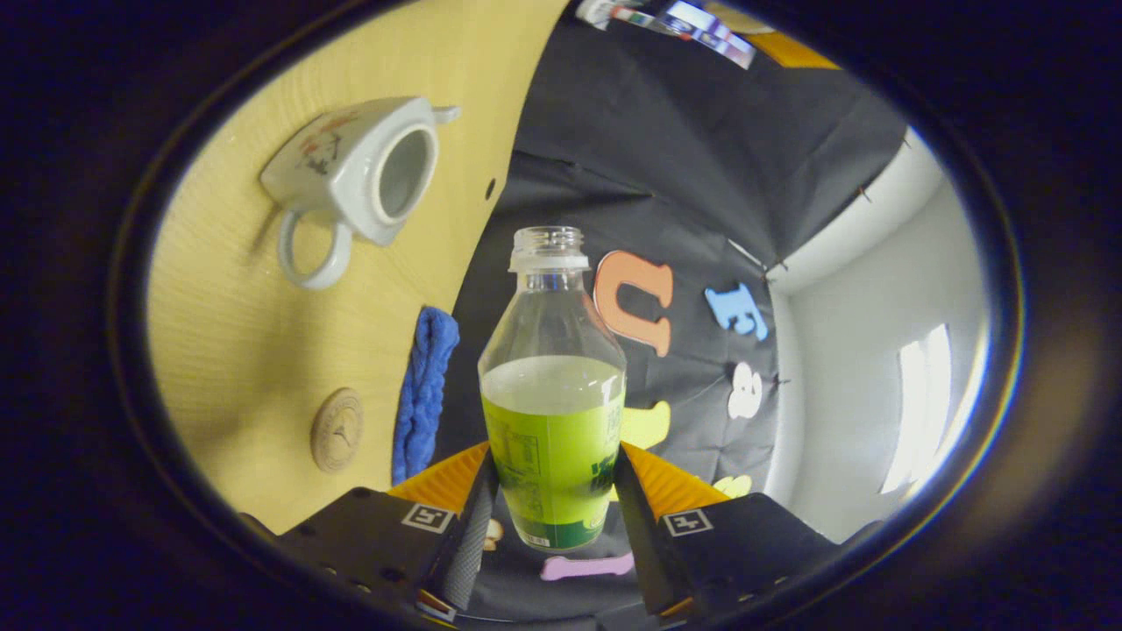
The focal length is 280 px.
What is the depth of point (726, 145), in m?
0.716
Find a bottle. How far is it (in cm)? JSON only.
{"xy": [550, 360], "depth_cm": 9.5}
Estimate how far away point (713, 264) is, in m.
1.118
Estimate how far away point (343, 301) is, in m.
0.199
